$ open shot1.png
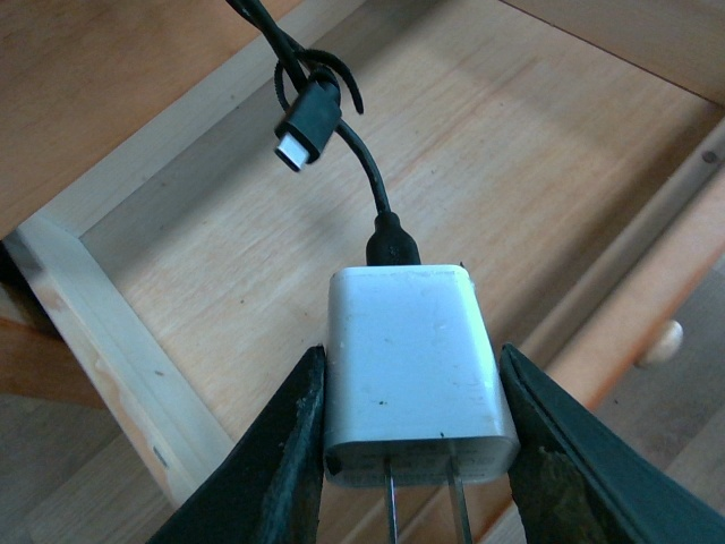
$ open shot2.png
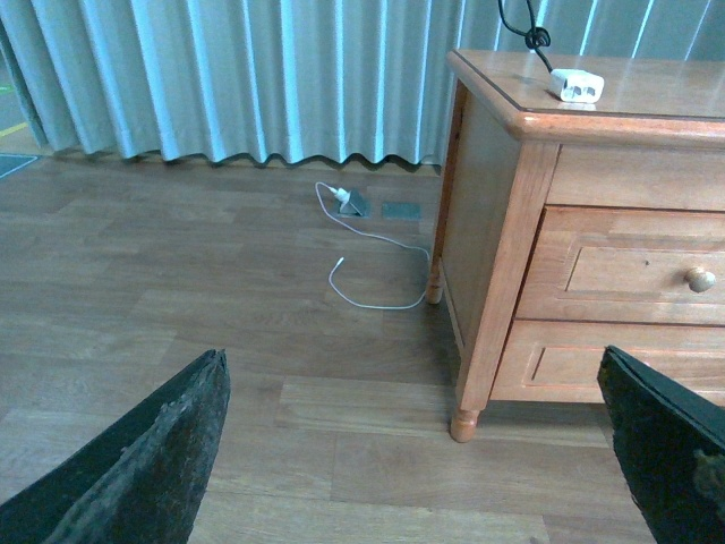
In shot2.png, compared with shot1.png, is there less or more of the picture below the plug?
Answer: more
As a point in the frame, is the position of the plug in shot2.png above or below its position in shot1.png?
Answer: above
